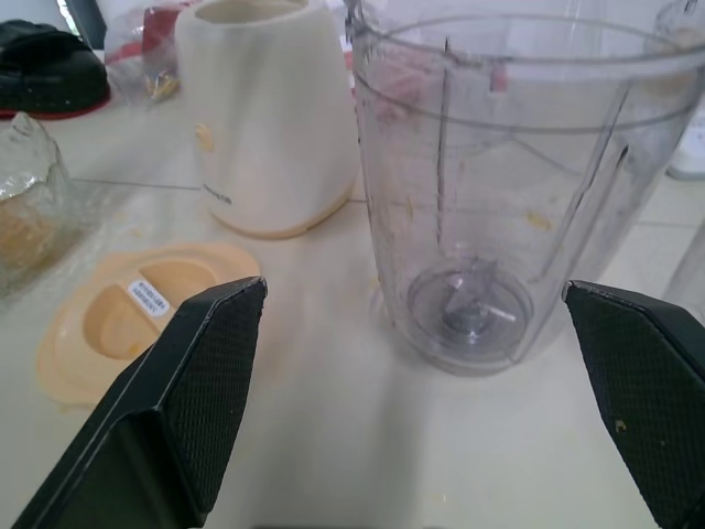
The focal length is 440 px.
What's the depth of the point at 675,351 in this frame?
6.5 centimeters
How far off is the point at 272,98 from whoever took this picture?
28.6 centimeters
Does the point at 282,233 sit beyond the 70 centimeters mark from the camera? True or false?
False
